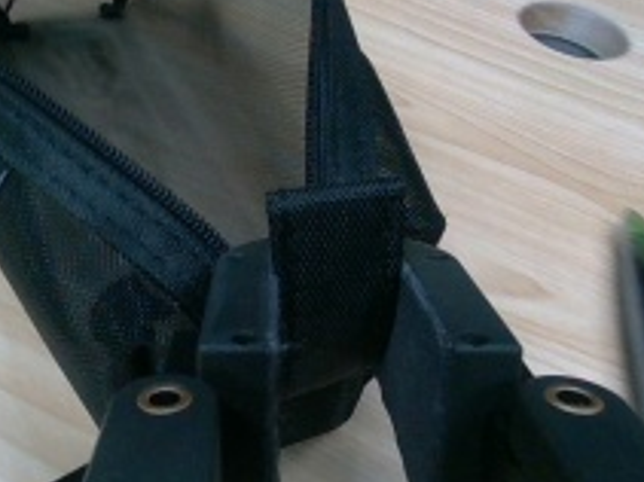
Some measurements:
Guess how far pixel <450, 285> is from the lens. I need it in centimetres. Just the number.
8.8
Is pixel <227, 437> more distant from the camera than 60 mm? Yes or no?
yes
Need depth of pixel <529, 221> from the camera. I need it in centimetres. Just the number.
21.9
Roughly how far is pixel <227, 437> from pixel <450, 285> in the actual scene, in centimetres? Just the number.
3.5
